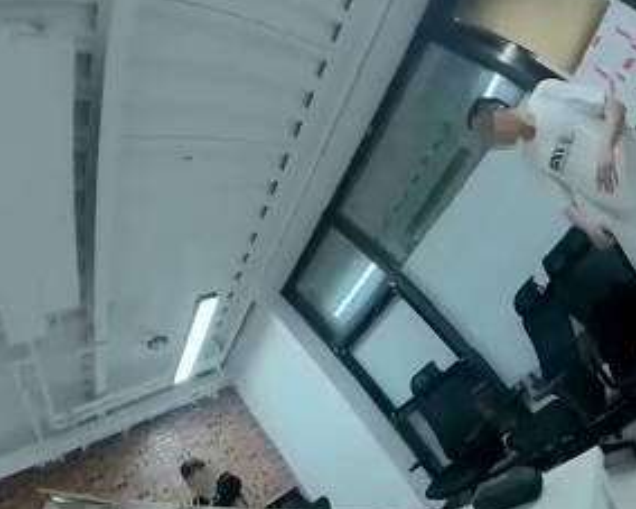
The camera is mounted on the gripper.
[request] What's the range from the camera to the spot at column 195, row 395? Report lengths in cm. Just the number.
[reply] 341.9
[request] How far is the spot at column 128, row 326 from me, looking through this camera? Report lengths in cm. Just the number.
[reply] 248.3
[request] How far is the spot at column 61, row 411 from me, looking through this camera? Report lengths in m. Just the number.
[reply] 2.106
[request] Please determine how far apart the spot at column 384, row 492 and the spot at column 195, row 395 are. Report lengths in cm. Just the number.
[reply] 226.2
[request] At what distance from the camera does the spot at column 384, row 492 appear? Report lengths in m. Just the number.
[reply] 2.516
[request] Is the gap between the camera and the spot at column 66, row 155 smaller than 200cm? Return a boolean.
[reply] True
